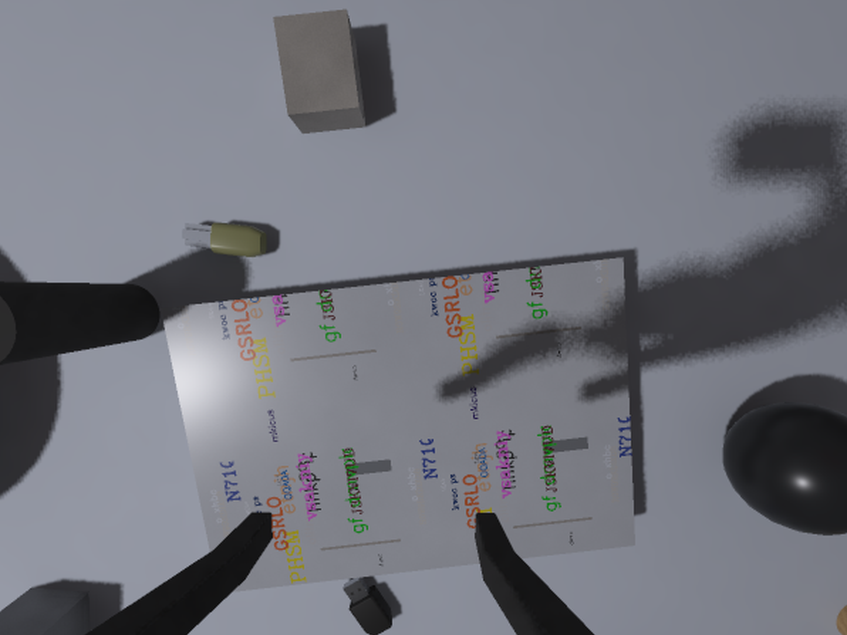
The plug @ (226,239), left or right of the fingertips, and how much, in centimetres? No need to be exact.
The left-right offset of the plug @ (226,239) with respect to the end effector is 9 cm left.
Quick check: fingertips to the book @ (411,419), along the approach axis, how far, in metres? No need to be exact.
In the pointing direction, the distance still to close between the jaws and the book @ (411,419) is 0.09 m.
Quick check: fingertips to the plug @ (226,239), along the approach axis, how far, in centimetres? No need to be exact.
Depth-wise, along the approach, the plug @ (226,239) lies in front of the fingers by 10 cm.
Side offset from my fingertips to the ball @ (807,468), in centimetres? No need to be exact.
Measured sideways from the fingers, the position of the ball @ (807,468) is 19 cm right.
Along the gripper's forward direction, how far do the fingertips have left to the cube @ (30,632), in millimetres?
The along-axis distance from the fingertips to the cube @ (30,632) works out to 82 mm.
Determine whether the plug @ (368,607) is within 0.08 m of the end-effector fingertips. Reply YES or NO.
NO
